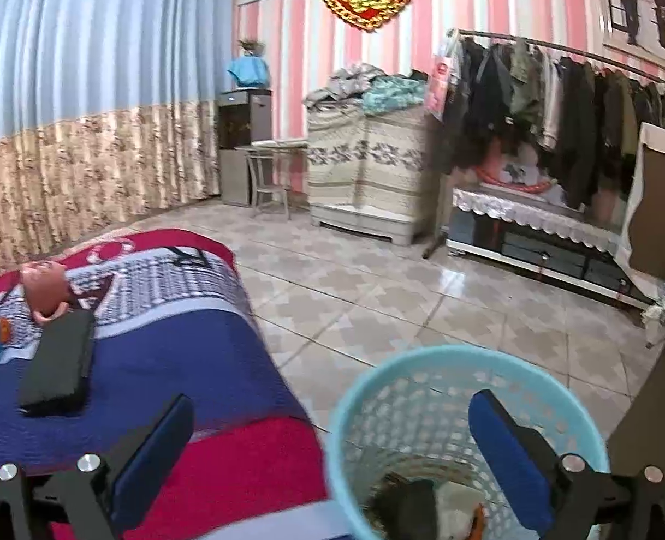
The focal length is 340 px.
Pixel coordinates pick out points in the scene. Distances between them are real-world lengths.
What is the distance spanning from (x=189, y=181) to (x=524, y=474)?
309.2 centimetres

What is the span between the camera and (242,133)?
8.546 feet

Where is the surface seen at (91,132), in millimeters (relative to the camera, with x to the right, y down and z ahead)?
(-1765, -1060, 1865)

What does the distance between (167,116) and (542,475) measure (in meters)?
2.998

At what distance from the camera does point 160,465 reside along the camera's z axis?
0.076 m

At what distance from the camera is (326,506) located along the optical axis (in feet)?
0.583

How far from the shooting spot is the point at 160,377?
26.7 centimetres

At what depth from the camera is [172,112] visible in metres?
2.363

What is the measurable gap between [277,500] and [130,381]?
17.7cm

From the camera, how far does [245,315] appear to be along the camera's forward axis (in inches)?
17.02

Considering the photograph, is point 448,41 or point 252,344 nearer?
point 252,344

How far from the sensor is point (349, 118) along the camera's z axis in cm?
185.4

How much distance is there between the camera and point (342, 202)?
6.832ft

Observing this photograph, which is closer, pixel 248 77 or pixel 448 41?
pixel 448 41

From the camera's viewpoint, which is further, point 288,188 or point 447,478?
point 288,188

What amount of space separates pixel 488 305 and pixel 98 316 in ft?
4.785

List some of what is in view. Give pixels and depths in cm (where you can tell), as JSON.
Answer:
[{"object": "tiled floor", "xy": [356, 295], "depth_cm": 145.4}, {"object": "cabinet", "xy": [366, 170], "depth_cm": 192.7}, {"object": "water dispenser", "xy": [242, 139]}, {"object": "clothes rack", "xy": [573, 117], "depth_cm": 118.2}, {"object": "light blue trash basket", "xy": [443, 389], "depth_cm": 33.8}]

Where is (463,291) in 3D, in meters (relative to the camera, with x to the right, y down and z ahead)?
(0.627, 0.094, 1.523)
